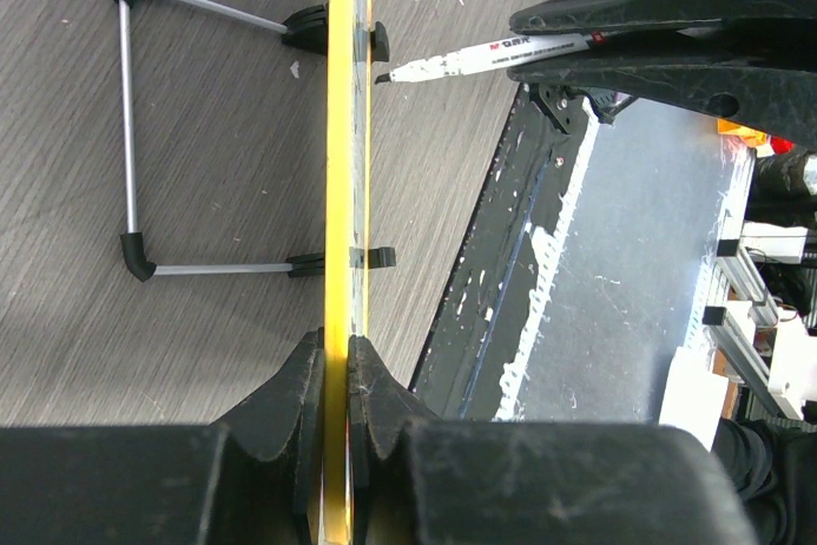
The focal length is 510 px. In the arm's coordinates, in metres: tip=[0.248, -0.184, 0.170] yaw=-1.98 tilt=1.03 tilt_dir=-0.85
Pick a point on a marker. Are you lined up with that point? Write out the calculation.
Marker: at (502, 53)
Going straight down, the gripper lands at: (169, 321)
Offset right in the image ≈ 0.081 m
Offset up in the image ≈ 0.108 m
Image right, in the arm's axes = (cos(yaw), sin(yaw)) = (cos(-1.98), sin(-1.98)) = (-0.398, -0.917)
Image up, in the arm's axes = (-sin(yaw), cos(yaw)) = (0.917, -0.398)
Move = offset right · image right + offset up · image up = 0.081 · (-0.398, -0.917) + 0.108 · (0.917, -0.398) = (0.067, -0.117) m
Target = tip + move = (0.248, -0.184) + (0.067, -0.117) = (0.315, -0.301) m
Length of the move = √(0.067² + (-0.117)²) = 0.135 m
Lined up (within 0.02 m)? 0.135 ≥ 0.02, so no
